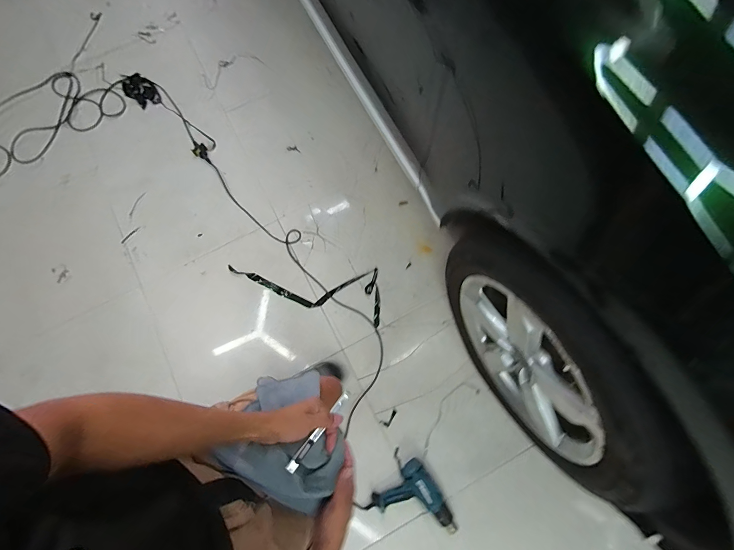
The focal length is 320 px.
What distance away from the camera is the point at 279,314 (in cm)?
126.6

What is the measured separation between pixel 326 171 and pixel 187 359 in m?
0.95

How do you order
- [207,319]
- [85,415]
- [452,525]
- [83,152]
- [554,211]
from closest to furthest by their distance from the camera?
1. [85,415]
2. [554,211]
3. [452,525]
4. [207,319]
5. [83,152]

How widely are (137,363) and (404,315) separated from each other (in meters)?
1.04

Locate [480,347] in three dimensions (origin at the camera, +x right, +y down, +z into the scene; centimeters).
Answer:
(38.5, 24.6, 109.3)

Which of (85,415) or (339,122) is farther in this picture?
(339,122)

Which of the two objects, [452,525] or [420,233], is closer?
[452,525]

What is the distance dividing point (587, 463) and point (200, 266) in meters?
1.39

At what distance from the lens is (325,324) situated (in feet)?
4.09

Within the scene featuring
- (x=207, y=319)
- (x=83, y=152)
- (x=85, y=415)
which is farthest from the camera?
(x=83, y=152)

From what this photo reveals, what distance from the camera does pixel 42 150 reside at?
1458 mm

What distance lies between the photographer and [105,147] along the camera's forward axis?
1.44 metres

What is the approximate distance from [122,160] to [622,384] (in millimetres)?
1871

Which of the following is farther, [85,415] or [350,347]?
[350,347]

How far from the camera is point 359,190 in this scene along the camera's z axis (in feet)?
4.57

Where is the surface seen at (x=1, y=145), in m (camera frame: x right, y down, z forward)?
(-1.624, -0.577, 1.435)

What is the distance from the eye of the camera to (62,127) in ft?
4.83

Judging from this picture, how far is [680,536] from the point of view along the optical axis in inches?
27.31

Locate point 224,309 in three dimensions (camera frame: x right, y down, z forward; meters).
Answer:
(-0.562, 0.138, 1.276)

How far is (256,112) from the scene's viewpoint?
5.002ft

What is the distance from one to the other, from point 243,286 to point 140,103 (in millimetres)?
1062

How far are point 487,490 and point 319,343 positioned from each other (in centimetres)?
77.1

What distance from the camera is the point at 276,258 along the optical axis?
1.31m
